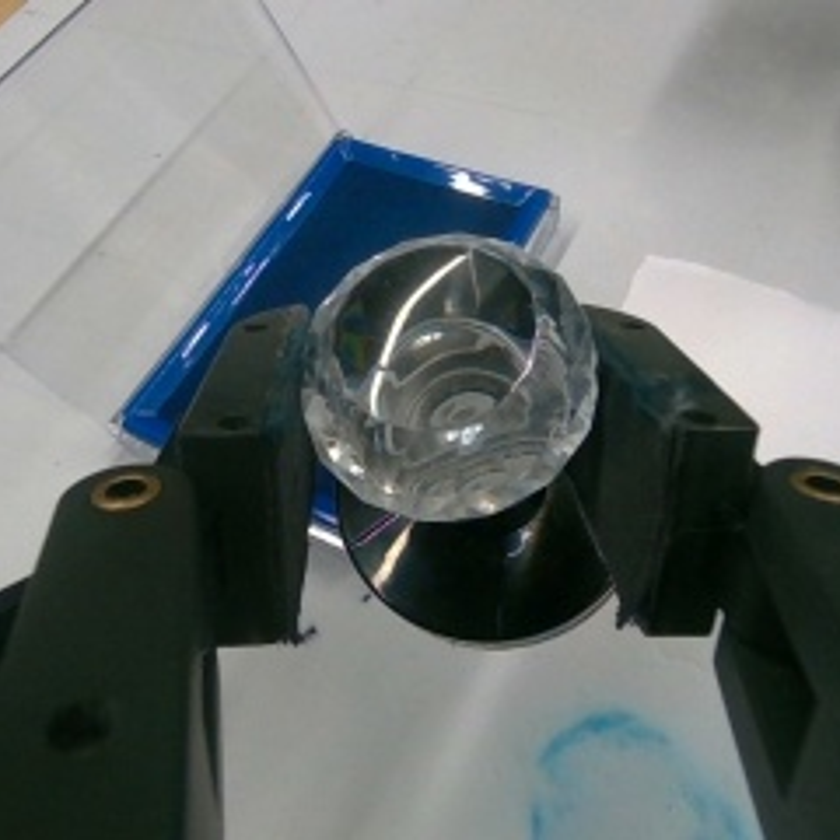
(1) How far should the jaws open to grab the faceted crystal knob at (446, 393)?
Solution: It measures about 3.7 centimetres.
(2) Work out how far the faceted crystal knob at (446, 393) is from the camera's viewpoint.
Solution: Close to 9.6 centimetres.
